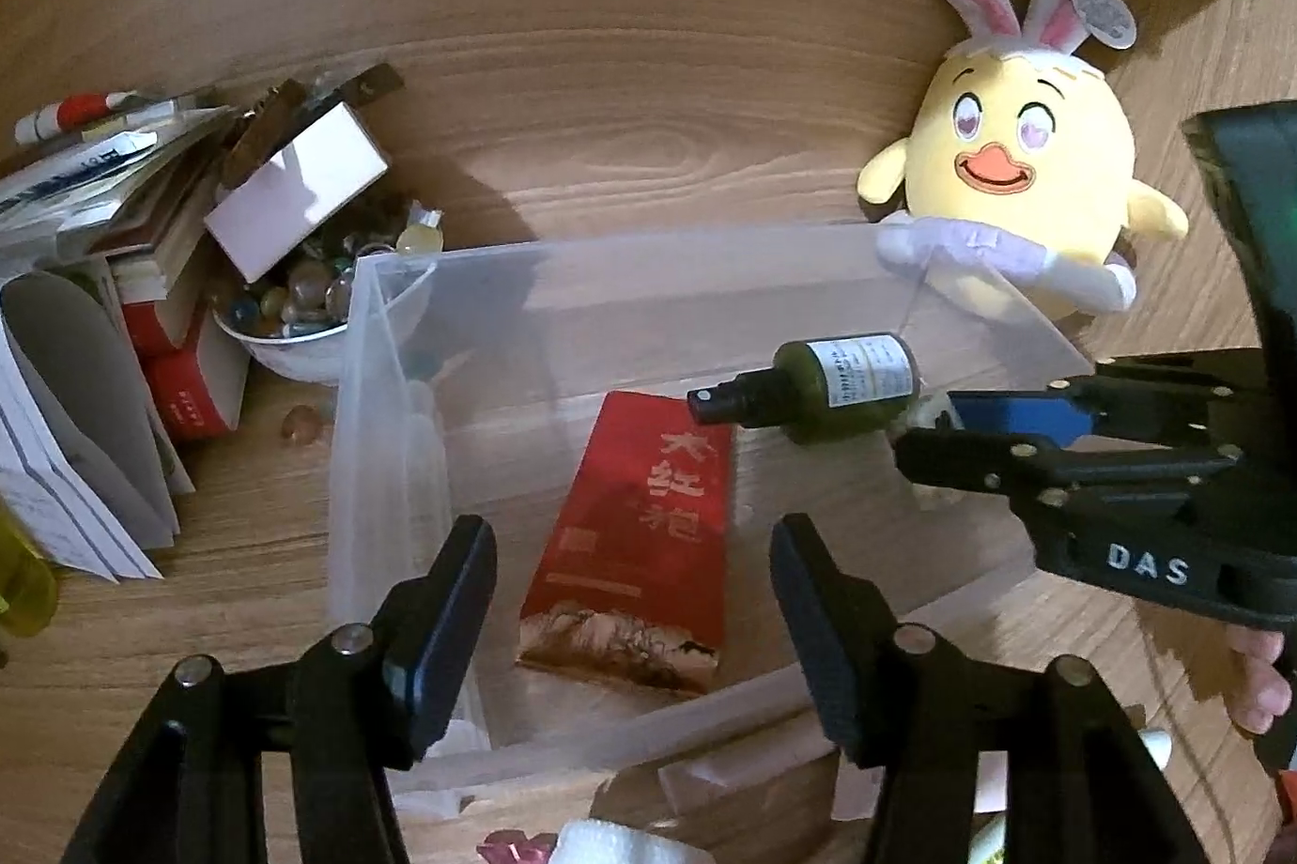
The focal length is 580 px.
### Camera-to-red packet at pixel (626, 589) range? Answer in a sentence.
In this image, the depth of the red packet at pixel (626, 589) is roughly 15.3 cm.

### For the red packet at pixel (626, 589), is its width over 10 cm?
no

### Is the yellow-green bottle at pixel (835, 386) small enough across to fit a 8 cm opening?
yes

### how far away is the yellow plush chick at pixel (1018, 157) from the camera in this shot
Answer in a sentence.
The camera sees the yellow plush chick at pixel (1018, 157) at a depth of 24.3 cm.

